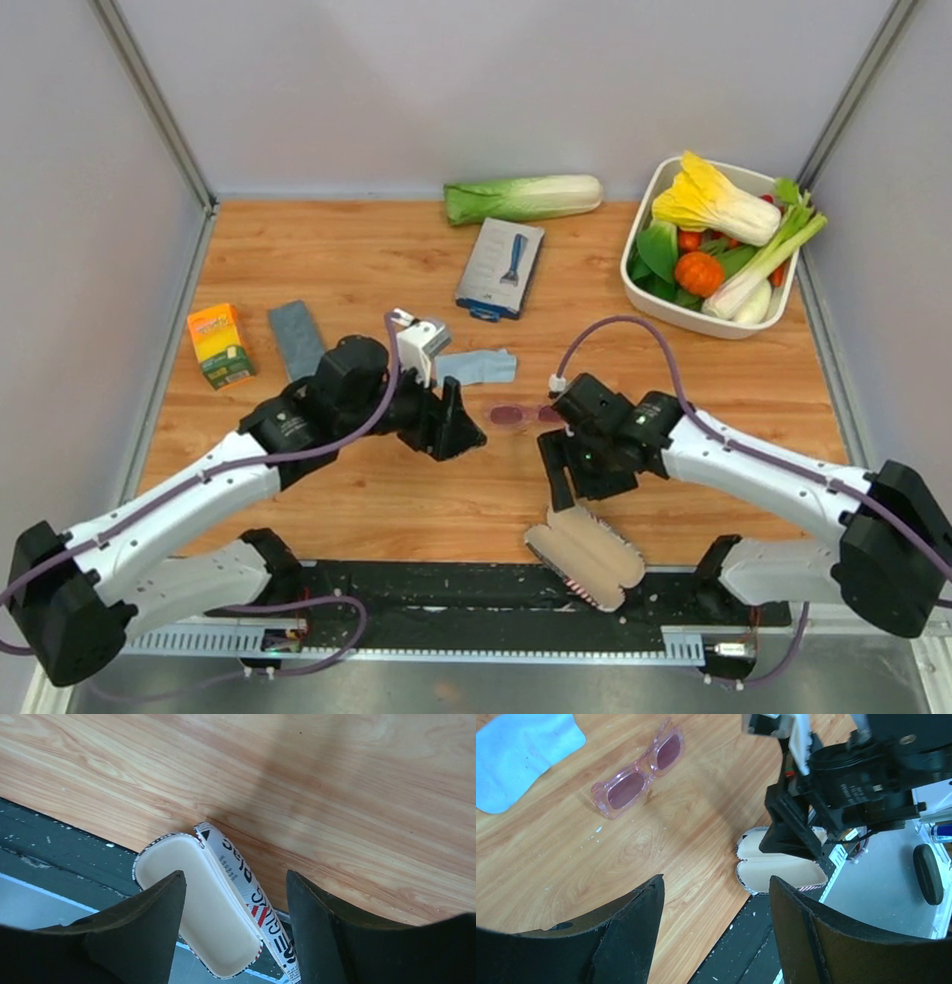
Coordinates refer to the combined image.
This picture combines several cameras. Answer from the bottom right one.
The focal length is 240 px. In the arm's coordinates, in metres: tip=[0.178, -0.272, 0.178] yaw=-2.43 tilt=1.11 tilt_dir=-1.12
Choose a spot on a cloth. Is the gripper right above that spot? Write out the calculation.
Cloth: pixel (521, 753)
Going straight down, the gripper lands at: (651, 883)
Offset right in the picture ≈ -0.140 m
Offset up in the picture ≈ 0.124 m
Picture right, in the arm's axes = (cos(yaw), sin(yaw)) = (cos(-2.43), sin(-2.43)) = (-0.757, -0.653)
Picture up, in the arm's axes = (-sin(yaw), cos(yaw)) = (0.653, -0.757)
Move = offset right × picture right + offset up × picture up = -0.140 × (-0.757, -0.653) + 0.124 × (0.653, -0.757) = (0.187, -0.002) m
Goal = tip + move = (0.178, -0.272) + (0.187, -0.002) = (0.365, -0.274) m
Length of the move = √(0.187² + (-0.002)²) = 0.187 m
Lined up (within 0.02 m)? 0.187 ≥ 0.02, so no
